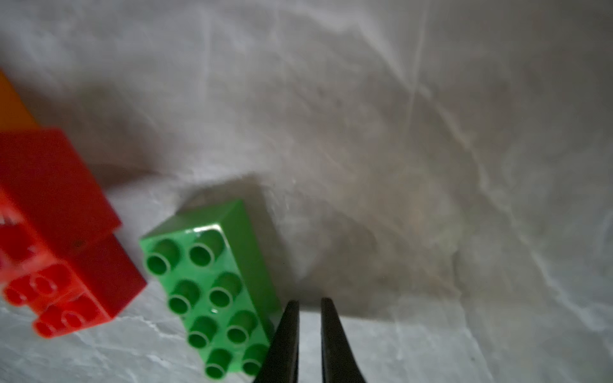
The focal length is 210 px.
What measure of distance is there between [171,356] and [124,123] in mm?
117

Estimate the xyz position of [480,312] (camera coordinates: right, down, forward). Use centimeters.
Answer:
(7.8, 5.0, 9.5)

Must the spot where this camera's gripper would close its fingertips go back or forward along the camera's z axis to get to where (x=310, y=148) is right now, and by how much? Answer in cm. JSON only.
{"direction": "back", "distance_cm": 1.7}

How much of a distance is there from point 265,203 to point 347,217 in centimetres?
3.3

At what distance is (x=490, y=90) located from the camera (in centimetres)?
6.8

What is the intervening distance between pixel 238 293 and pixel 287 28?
83 mm

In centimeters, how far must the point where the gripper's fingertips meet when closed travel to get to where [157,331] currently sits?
8.4

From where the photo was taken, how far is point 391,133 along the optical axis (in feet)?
0.244

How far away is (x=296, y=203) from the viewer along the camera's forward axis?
8.5 cm

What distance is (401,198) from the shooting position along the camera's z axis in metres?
0.081

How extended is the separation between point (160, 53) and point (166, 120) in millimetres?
20

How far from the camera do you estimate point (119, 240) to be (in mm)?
98

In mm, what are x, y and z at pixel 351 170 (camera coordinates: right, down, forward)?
(17, -7, 79)

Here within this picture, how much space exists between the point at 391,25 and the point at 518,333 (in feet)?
0.431

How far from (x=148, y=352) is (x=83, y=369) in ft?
0.166

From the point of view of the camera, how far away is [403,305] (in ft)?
0.318

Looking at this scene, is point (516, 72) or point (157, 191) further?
point (157, 191)

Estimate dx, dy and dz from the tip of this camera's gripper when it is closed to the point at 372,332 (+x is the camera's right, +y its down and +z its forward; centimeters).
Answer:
(3.2, 1.3, 0.8)

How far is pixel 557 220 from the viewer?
0.260 ft

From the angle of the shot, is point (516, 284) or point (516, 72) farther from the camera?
point (516, 284)

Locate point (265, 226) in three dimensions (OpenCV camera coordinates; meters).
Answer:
(-0.016, 0.014, 0.090)

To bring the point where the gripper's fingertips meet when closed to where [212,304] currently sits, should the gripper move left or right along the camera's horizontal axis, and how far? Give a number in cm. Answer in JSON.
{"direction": "left", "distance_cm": 3.3}

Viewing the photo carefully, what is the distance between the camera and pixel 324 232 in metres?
0.089

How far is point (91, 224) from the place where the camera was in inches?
2.48
